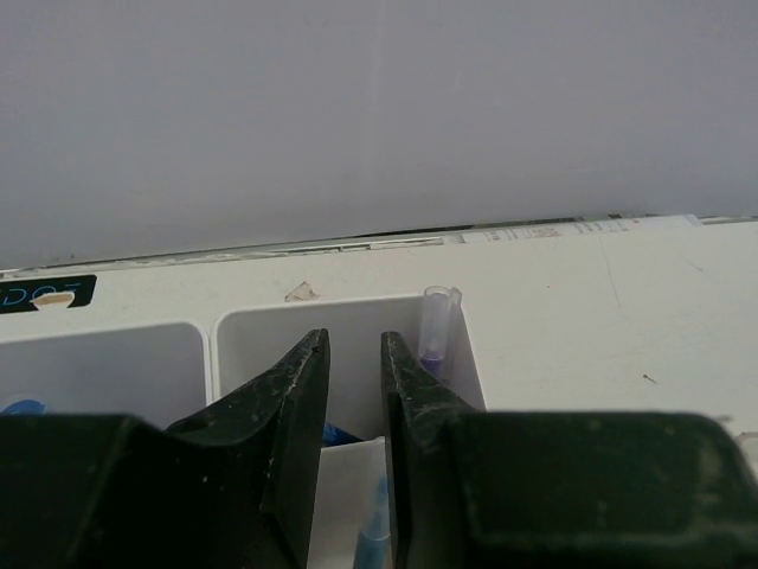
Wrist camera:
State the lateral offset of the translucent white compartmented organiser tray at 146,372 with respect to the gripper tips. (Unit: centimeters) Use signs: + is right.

-7.6

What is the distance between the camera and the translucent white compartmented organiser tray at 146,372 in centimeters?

16.9

